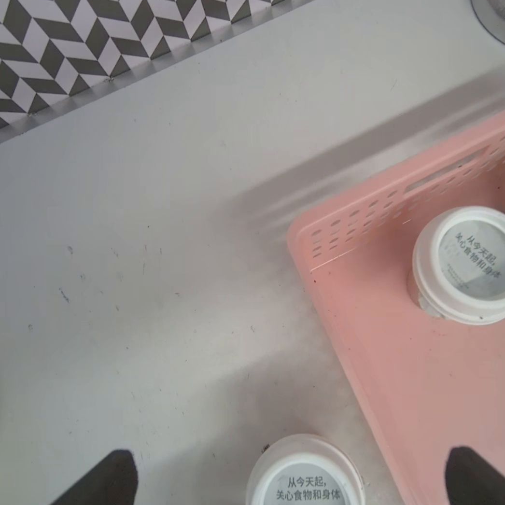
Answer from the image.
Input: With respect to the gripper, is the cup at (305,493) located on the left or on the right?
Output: Right
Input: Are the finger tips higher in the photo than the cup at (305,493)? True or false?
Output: True
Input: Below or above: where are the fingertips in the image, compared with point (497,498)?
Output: Above
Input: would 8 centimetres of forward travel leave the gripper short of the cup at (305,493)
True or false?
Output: False
